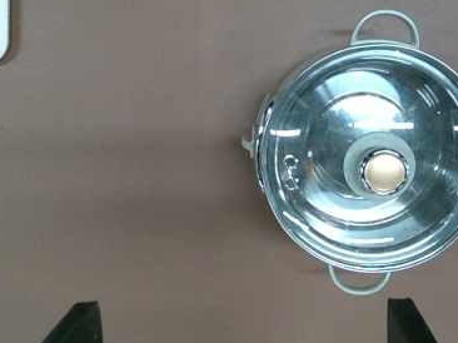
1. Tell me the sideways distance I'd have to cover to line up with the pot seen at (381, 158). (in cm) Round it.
right by 11 centimeters
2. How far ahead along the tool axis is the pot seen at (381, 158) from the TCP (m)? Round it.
0.29 meters
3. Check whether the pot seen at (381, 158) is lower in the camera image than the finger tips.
no
